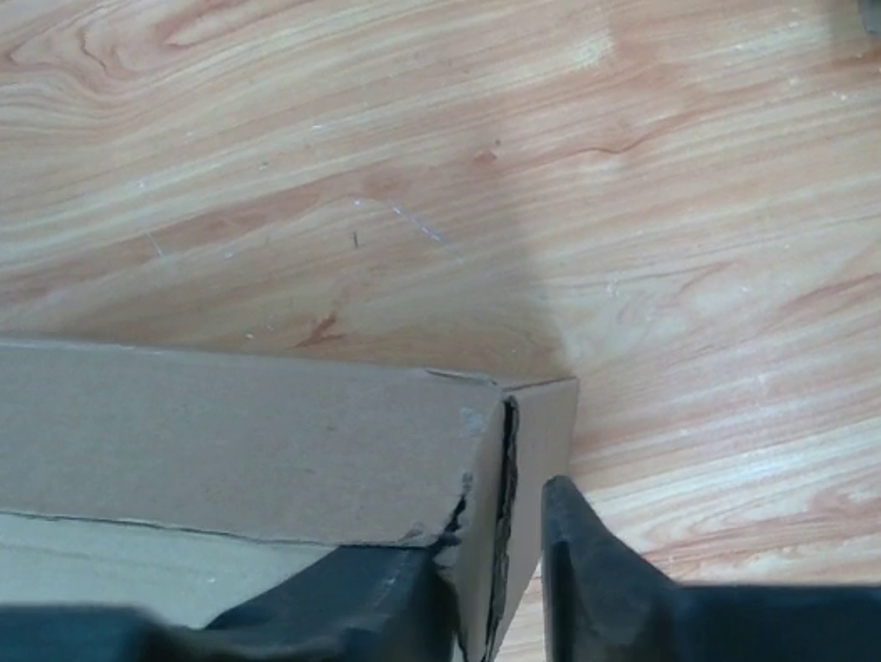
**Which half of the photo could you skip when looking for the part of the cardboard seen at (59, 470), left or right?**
Right.

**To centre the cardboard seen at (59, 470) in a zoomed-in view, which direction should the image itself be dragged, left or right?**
Right.

